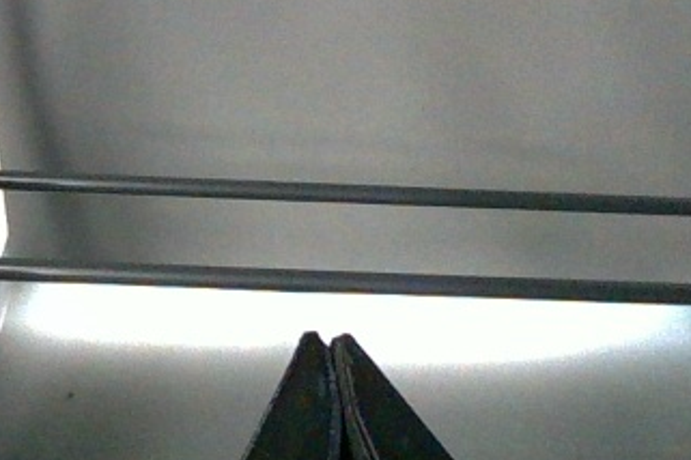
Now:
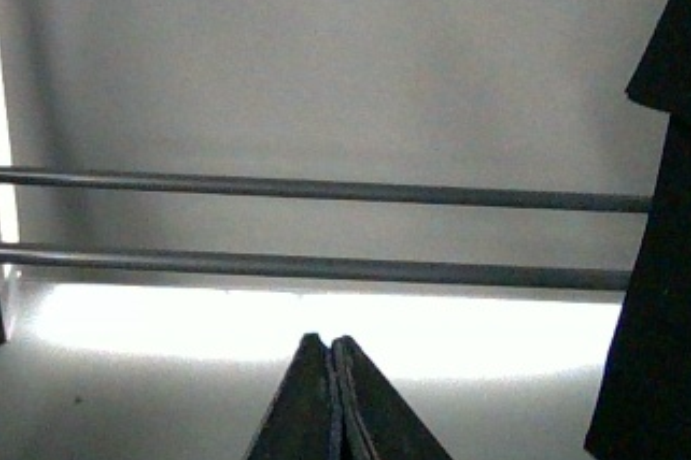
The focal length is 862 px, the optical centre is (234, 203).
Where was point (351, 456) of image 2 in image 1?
on the gripper
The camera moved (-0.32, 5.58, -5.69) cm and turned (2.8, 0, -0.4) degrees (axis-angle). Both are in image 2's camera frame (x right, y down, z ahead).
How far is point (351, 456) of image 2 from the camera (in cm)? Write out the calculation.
In image 1: it moves with the camera, so can't triangulate
Estimated depth ≈ 8.1 cm
